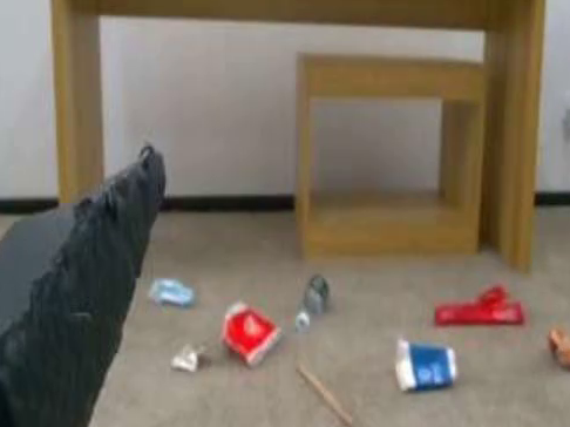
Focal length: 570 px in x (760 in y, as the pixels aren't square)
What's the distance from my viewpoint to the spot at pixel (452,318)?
1.37 m

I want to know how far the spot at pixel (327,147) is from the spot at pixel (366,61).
0.52 m

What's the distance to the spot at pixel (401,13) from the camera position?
1.85 m

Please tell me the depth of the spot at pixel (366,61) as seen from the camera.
1.70 m

